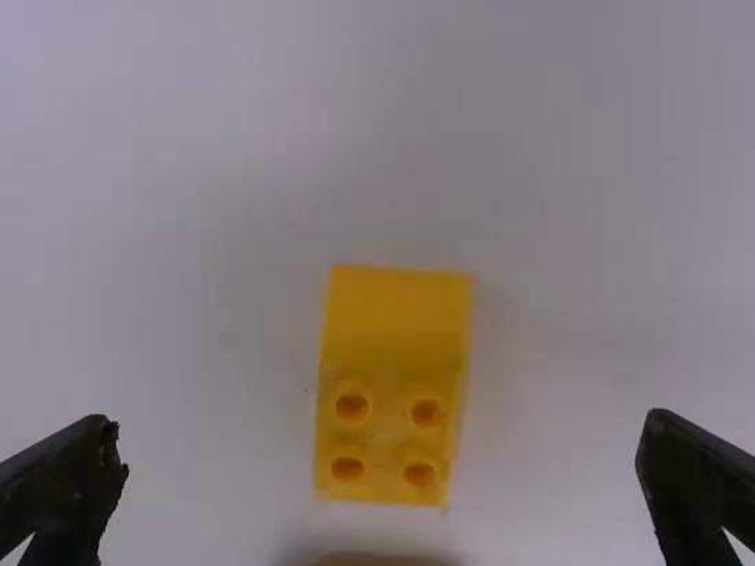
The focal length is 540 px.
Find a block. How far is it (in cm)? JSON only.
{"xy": [395, 337], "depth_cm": 10.8}
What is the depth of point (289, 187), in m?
0.118
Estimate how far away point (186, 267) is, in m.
0.125
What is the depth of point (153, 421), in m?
0.139
